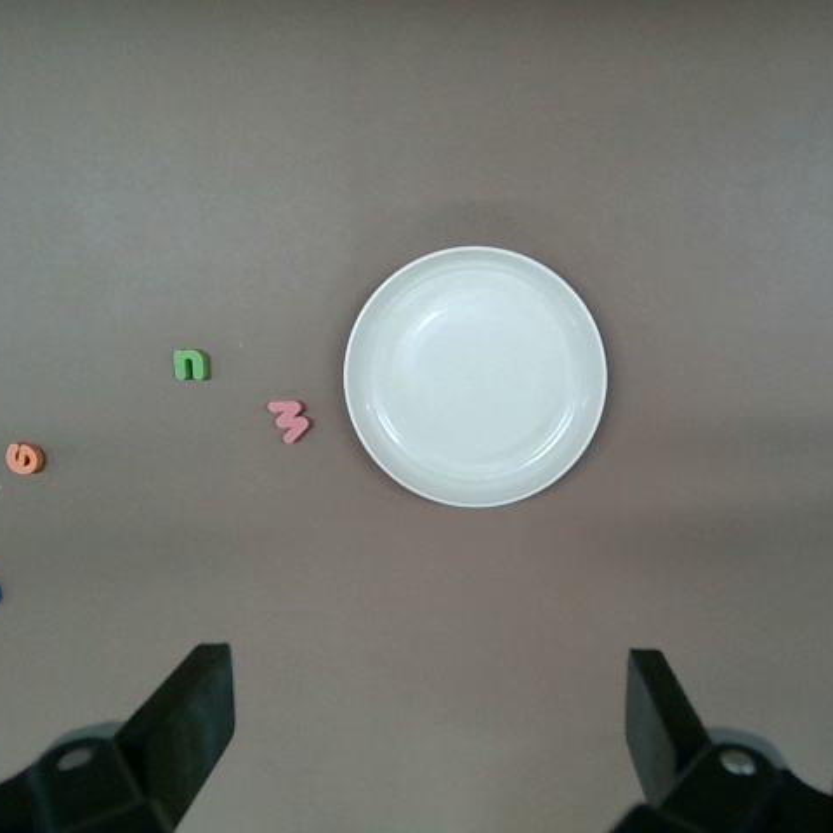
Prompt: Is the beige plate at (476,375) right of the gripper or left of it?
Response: right

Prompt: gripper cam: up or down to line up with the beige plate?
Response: up

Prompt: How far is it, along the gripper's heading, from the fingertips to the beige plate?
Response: 37.1 cm

